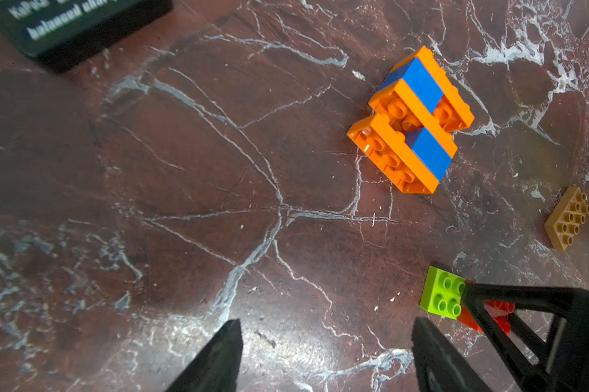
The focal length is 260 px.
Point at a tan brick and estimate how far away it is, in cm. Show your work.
Pixel: (567, 217)
Endpoints: (551, 243), (583, 193)
Span in the image = √((583 − 551)² + (243 − 193)²) = 59 px
Actual span ≈ 6.4 cm
Depth = focal length × actual span ÷ span in the image = 260 × 6.4 ÷ 59 = 28.2 cm
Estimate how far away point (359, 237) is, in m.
0.188
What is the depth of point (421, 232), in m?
0.212
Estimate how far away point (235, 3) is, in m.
0.158
